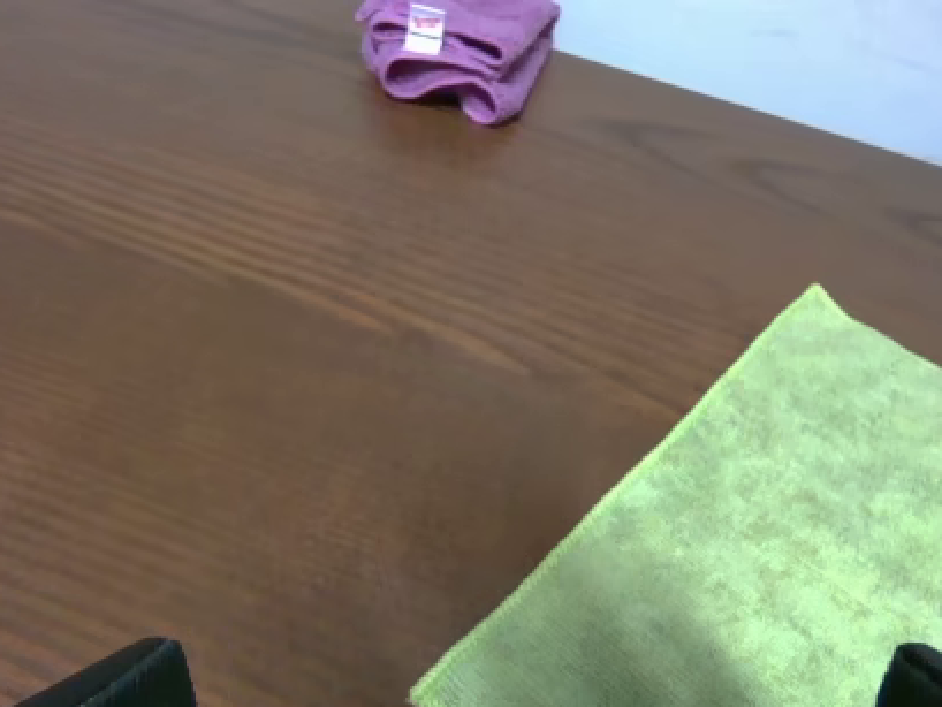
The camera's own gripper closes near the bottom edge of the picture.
how much do we shift the wrist sideways to center the fingers on the white tag
In cm, please.
Left by 6.0 cm.
how much do we shift the wrist sideways to center the fingers on the purple cloth @ x=484, y=70
In cm, please.
Left by 2.5 cm.
how much do we shift the wrist sideways to center the fingers on the green cloth @ x=857, y=514
In cm, please.
Right by 13.4 cm.
How far is it, along the gripper's heading, from the fingertips to the purple cloth @ x=484, y=70 (cm)?
~40.5 cm.
Estimate how far from the lens the green cloth @ x=857, y=514 is. In cm, please.
~30.1 cm.
